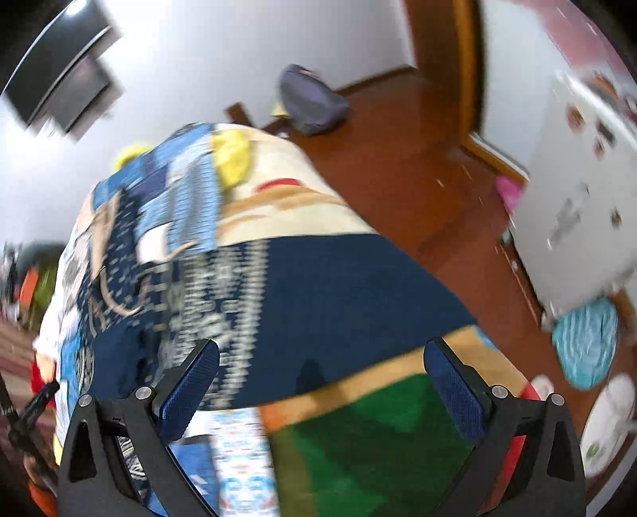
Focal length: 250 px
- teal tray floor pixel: No teal tray floor visible.
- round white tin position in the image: Round white tin not found.
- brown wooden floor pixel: [398, 167]
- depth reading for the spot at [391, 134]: 1090 mm.
